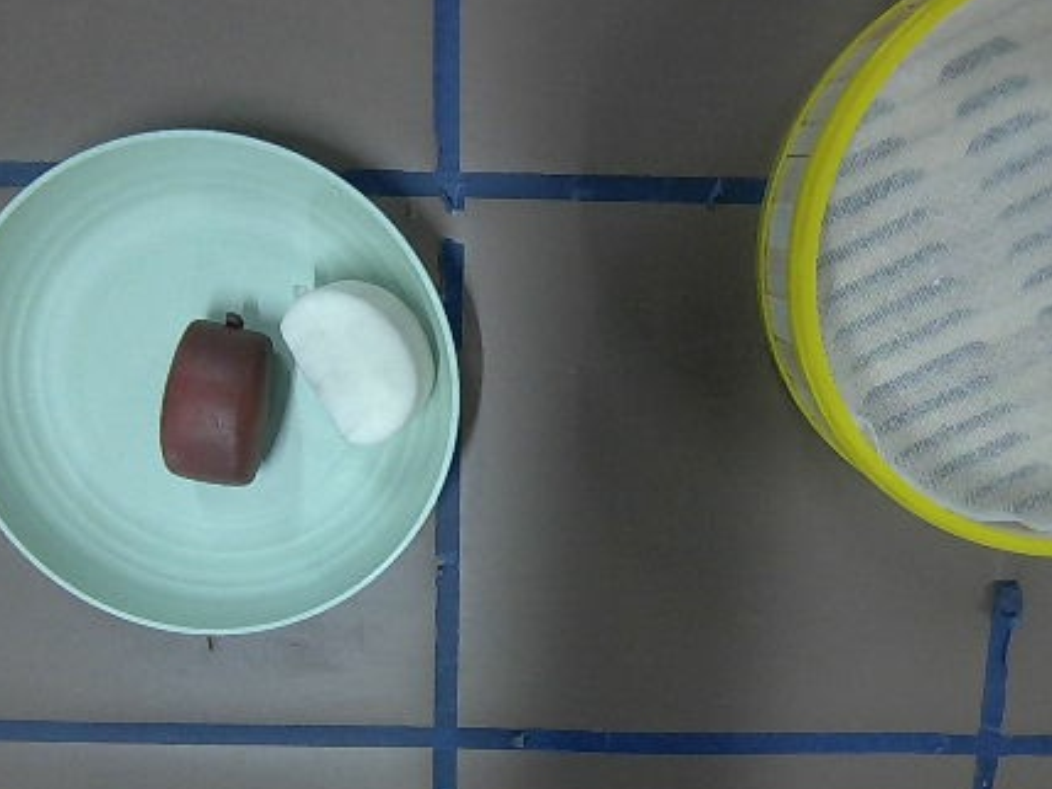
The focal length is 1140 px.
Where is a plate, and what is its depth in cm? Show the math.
Position in the image: (153, 234)
Edge pixels: (201, 131), (201, 632)
Size in pixels = 632 - 131 = 501 px
Actual size ≈ 19.6 cm
Distance = focal length * actual size / size in pixels = 1140 * 19.6 / 501 = 44.6 cm
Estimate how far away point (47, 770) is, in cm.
50.3
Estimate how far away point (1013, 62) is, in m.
0.42
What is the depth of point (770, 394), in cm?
47.0
